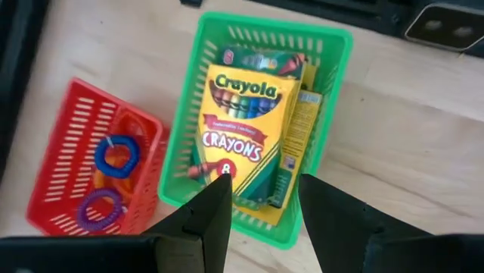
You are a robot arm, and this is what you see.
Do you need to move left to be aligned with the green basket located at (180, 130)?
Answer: Yes
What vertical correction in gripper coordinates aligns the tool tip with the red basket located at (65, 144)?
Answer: Down 3.4 centimetres
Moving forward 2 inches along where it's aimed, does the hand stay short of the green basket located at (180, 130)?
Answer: Yes
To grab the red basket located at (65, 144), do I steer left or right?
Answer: Left
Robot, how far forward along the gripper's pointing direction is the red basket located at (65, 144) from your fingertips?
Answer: 13.1 centimetres
